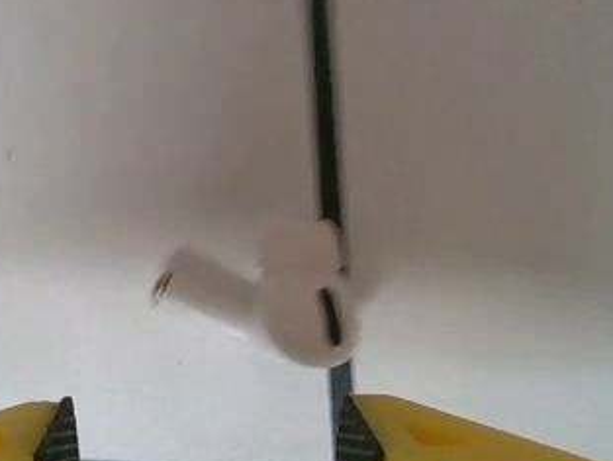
The surface at column 508, row 142 appears at a camera distance of 12.0 centimetres.
The white stemmed earbud @ column 284, row 293 appears at a camera distance of 12.7 centimetres.
The surface at column 98, row 77 appears at a camera distance of 12.4 centimetres.
